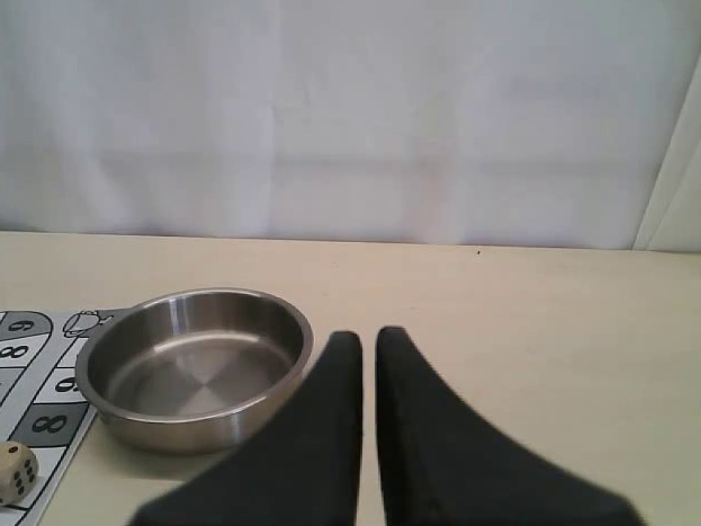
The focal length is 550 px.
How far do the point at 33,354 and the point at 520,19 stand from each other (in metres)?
0.583

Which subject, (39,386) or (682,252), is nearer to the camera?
(39,386)

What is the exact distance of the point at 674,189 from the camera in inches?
26.84

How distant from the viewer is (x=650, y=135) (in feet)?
2.128

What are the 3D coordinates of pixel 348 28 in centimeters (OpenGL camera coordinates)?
(-0.2, 25.4, -59.5)

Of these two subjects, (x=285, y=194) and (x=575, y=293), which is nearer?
(x=575, y=293)

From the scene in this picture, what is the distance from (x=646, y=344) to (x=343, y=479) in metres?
0.560

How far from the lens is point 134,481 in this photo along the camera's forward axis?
15.05 inches

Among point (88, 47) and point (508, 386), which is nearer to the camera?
point (508, 386)

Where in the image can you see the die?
(11, 473)

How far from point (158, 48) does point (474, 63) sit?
0.352m

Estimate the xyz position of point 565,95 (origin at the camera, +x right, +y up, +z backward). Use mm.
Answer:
(243, 190, -627)

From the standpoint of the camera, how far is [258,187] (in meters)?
0.702

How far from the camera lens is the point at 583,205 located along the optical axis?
0.701 metres

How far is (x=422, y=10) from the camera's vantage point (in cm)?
58.4

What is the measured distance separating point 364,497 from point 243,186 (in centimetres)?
43.6

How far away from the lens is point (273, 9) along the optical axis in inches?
23.05

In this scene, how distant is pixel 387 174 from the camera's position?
687 millimetres
